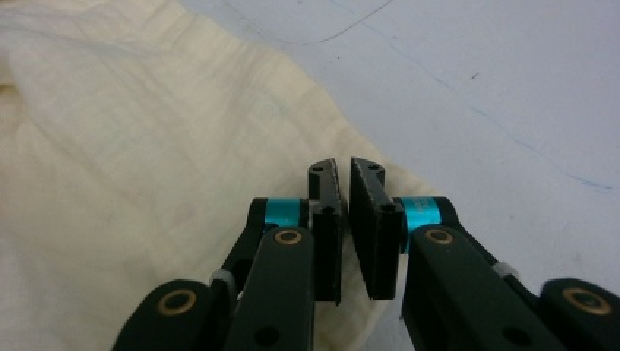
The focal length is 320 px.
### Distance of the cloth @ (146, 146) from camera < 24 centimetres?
Yes.

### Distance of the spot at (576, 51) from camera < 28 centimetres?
Yes.

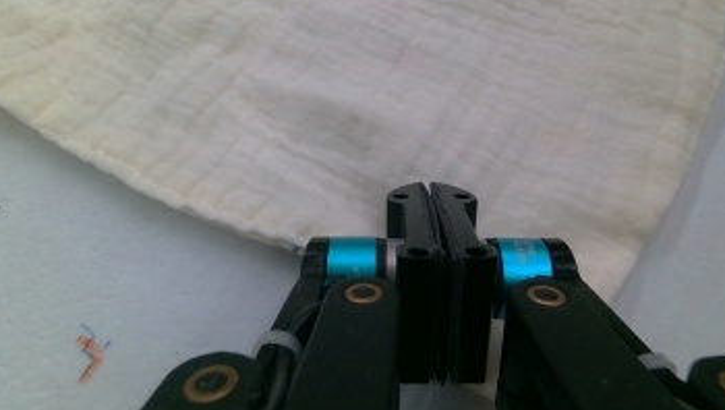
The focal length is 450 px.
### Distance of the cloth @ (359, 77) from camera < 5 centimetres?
No.

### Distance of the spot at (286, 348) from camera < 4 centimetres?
No.

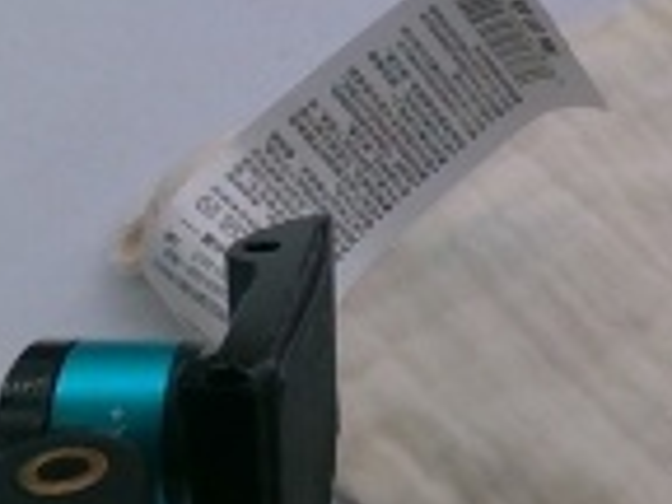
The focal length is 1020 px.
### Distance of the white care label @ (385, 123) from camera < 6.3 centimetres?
No.

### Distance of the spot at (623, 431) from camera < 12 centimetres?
No.

